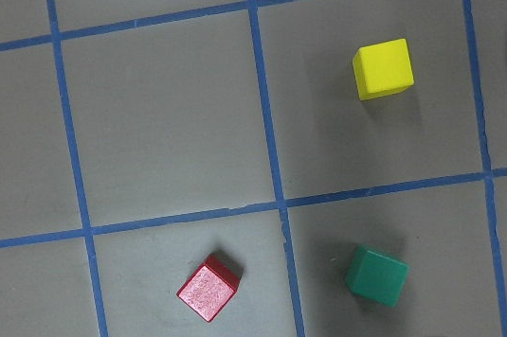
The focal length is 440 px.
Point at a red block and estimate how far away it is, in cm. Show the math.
Pixel: (212, 285)
Opposite edges: (192, 308), (226, 268)
Size in the image = sqrt((226 - 192)^2 + (308 - 268)^2) = 52 px
Physical size: about 5.8 cm
Distance from the camera = focal length * physical size / size in the image = 440 * 5.8 / 52 = 49.1 cm
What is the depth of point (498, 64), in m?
0.505
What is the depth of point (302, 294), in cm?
52.9
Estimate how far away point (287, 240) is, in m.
0.527
